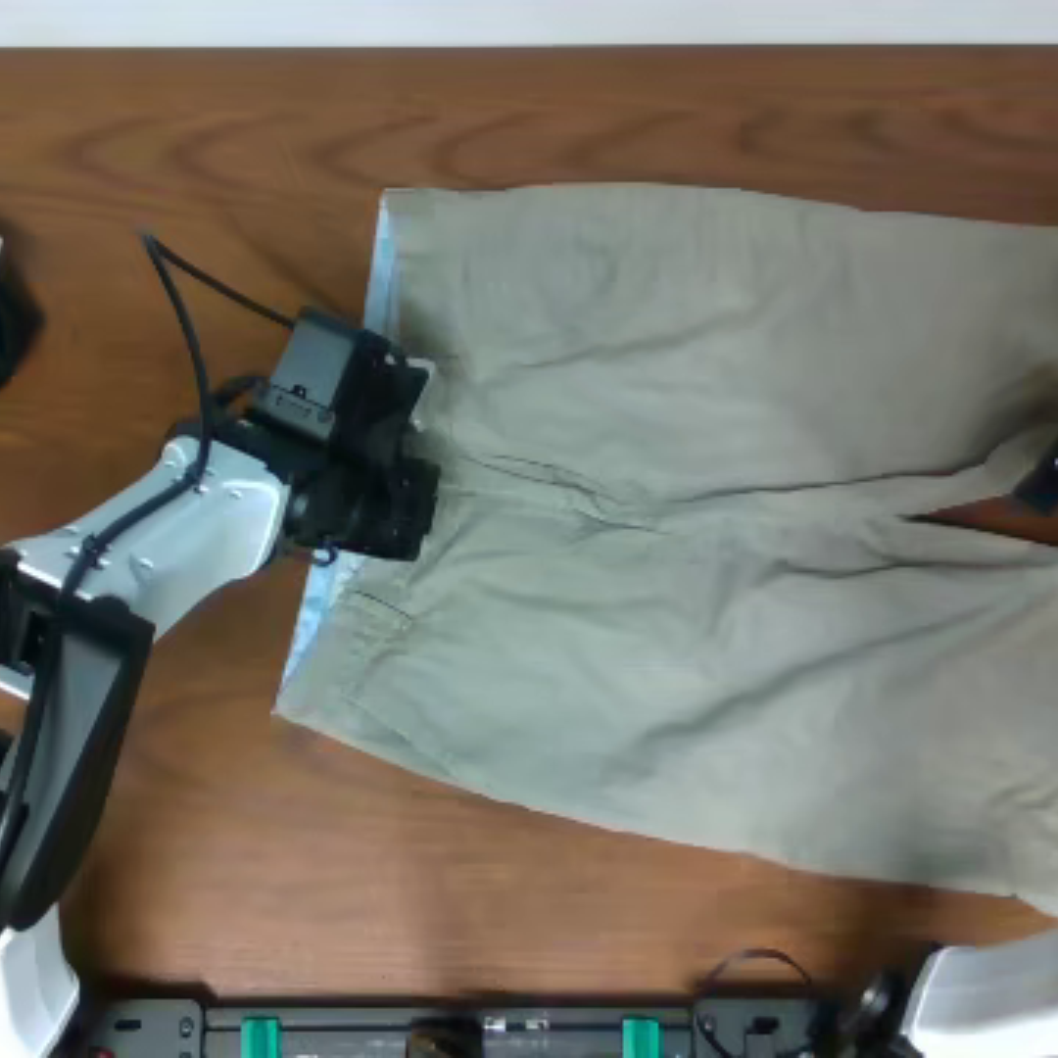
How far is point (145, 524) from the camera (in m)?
0.57
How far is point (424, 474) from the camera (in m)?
0.82
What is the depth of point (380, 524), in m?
0.83
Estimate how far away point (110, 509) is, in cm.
57.3
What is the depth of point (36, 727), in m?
0.48
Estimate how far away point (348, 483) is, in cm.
78.6
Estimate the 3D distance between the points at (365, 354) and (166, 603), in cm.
23.6
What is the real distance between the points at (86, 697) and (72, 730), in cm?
1.3
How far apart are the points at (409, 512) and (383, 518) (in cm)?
1.7
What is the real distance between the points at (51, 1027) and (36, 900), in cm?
21.0
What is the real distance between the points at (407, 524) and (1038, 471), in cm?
35.9
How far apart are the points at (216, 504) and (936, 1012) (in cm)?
42.9
